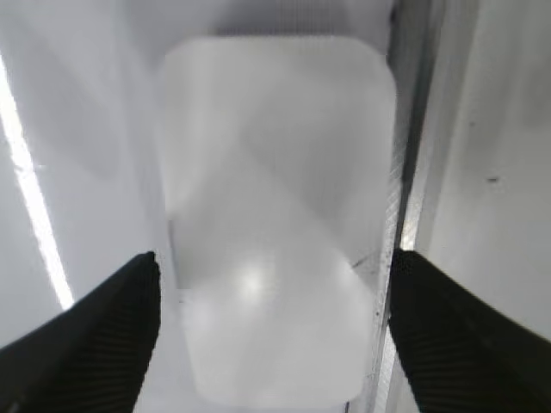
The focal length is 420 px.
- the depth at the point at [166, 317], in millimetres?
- It's roughly 191 mm from the lens.
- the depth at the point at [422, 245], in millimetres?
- It's roughly 171 mm from the lens.
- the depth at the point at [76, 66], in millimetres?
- It's roughly 139 mm from the lens.
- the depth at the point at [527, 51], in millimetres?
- It's roughly 135 mm from the lens.
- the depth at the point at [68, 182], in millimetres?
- It's roughly 160 mm from the lens.
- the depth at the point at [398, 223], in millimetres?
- It's roughly 166 mm from the lens.
